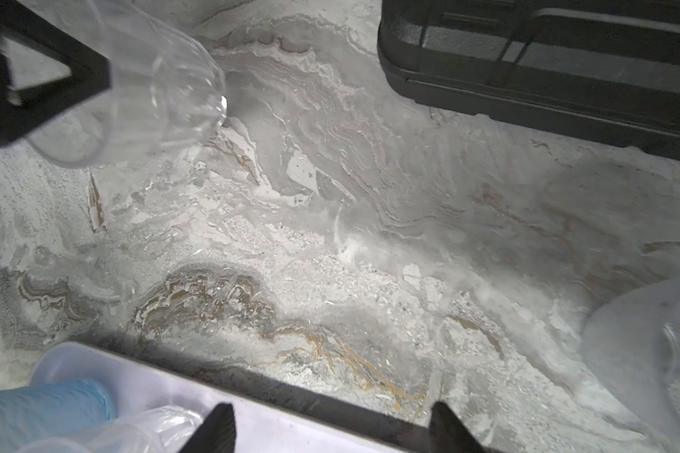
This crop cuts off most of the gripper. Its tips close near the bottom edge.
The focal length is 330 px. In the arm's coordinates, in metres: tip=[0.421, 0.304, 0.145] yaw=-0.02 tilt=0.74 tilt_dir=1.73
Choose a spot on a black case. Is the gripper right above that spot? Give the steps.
Black case: at (651, 48)
Spot straight below the gripper: (366, 370)
Gap right in the picture ≈ 0.150 m
Gap up in the picture ≈ 0.151 m
Picture right, in the arm's axes = (cos(yaw), sin(yaw)) = (cos(-0.02), sin(-0.02)) = (1.000, -0.020)
Picture up, in the arm's axes = (-sin(yaw), cos(yaw)) = (0.020, 1.000)
Move = gap right × picture right + gap up × picture up = 0.150 × (1.000, -0.020) + 0.151 × (0.020, 1.000) = (0.153, 0.148) m
New position = tip + move = (0.421, 0.304) + (0.153, 0.148) = (0.574, 0.452) m
Distance to move = √(0.153² + 0.148²) = 0.213 m
Lined up (within 0.02 m)? 0.213 ≥ 0.02, so no
